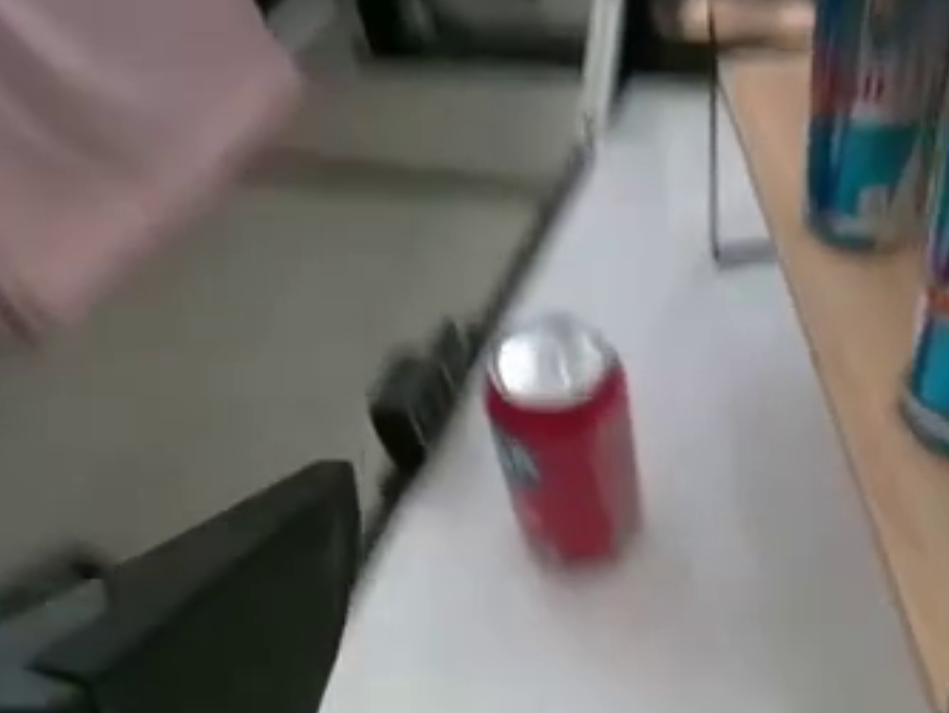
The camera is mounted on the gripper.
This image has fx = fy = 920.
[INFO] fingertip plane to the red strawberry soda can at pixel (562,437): 27 cm
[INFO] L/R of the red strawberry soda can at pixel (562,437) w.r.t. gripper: Left
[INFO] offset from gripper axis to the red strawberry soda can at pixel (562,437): 2 cm to the left, 12 cm down
